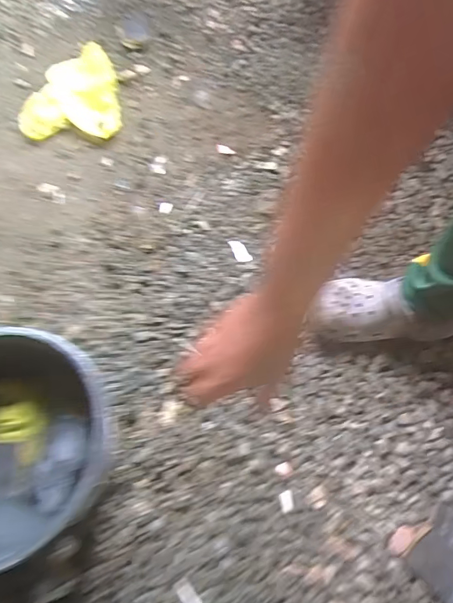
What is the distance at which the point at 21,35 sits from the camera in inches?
41.63

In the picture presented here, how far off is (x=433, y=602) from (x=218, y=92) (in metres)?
1.062

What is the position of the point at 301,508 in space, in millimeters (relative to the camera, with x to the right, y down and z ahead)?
(117, 324, 666)

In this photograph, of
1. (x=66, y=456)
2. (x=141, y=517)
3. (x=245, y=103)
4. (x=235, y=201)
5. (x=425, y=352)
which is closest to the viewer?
(x=66, y=456)

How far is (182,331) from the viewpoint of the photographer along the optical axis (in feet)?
2.553

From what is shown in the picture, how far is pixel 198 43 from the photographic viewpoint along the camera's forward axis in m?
1.062

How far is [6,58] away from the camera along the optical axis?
1017 mm

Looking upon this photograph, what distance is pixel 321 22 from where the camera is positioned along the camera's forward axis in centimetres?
108.7

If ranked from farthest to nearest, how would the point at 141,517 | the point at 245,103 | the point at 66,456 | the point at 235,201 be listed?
the point at 245,103 → the point at 235,201 → the point at 141,517 → the point at 66,456

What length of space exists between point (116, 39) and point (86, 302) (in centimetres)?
70.6

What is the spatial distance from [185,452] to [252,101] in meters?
0.787

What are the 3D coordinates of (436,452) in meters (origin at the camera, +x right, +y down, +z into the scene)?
(0.353, 0.254, 0.716)

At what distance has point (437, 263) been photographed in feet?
2.146

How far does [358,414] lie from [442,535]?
210 millimetres

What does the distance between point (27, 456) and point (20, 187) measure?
0.573 metres

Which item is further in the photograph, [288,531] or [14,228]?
[14,228]

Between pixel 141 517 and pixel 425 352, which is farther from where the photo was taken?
pixel 425 352

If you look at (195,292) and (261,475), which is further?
(195,292)

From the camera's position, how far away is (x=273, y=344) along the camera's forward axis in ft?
1.164

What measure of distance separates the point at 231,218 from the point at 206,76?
1.309 ft

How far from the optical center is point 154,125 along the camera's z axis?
966 mm

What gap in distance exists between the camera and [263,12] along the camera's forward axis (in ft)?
3.639

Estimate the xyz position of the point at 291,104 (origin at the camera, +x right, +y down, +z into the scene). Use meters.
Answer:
(0.154, -0.464, 1.003)
